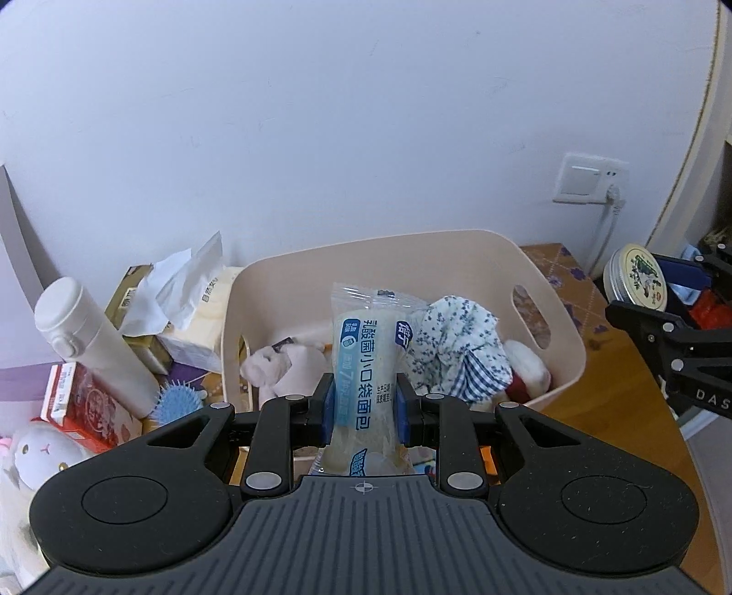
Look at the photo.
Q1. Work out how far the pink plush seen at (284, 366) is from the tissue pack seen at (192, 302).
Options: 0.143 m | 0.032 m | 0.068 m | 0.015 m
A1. 0.143 m

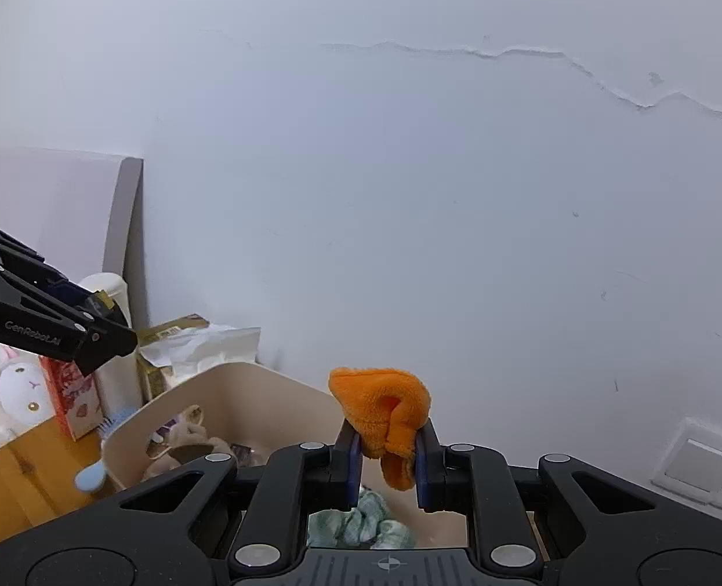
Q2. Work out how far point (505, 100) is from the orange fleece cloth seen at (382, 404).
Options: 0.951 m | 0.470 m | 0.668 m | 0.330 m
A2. 0.330 m

